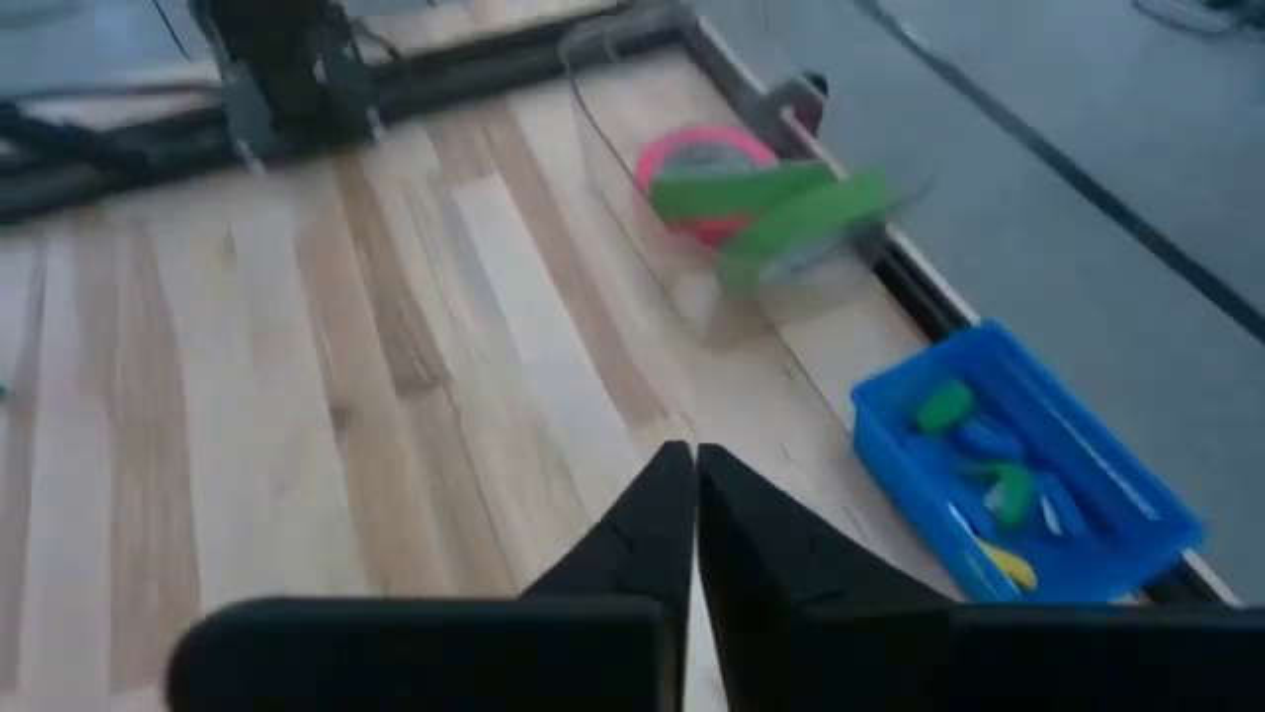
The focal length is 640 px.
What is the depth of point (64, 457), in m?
0.407
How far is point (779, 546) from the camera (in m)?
0.069
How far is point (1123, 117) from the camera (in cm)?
197.1
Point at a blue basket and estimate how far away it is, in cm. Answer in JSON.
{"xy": [1024, 404], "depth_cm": 38.8}
